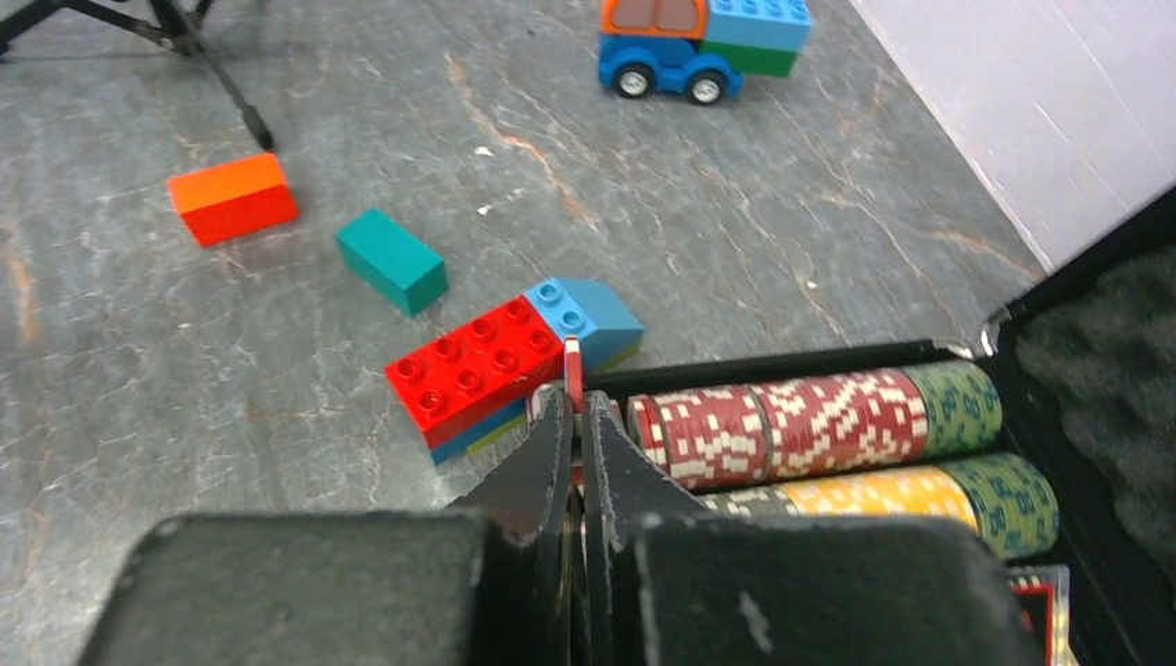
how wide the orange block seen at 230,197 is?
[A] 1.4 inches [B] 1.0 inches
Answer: A
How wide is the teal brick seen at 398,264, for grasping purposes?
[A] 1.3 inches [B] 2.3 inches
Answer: A
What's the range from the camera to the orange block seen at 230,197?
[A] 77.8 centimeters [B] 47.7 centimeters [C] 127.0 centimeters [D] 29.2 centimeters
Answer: D
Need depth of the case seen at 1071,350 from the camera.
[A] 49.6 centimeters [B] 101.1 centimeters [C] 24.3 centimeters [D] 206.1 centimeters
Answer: C
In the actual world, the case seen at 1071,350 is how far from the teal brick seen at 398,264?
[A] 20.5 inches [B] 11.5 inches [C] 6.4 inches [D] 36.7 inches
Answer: B
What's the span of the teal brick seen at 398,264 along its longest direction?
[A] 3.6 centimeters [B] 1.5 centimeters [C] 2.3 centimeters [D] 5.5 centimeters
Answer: D
